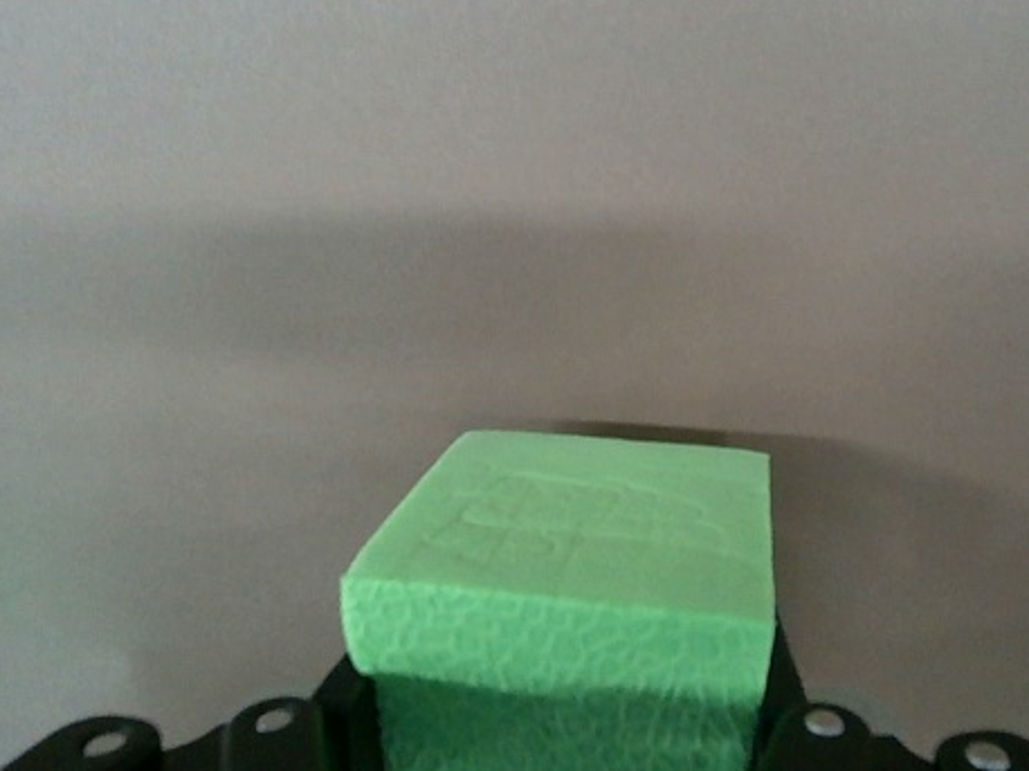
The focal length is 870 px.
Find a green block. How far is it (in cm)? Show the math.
Pixel: (560, 610)
Edge pixels: (349, 649), (769, 649)
Apparent size = 769 - 349 = 420 px
Real size ≈ 5.9 cm
Distance from the camera = focal length · real size / apparent size = 870 · 5.9 / 420 = 12.2 cm
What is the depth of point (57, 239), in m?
0.20
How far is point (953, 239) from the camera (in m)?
0.17
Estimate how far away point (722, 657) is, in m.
0.12
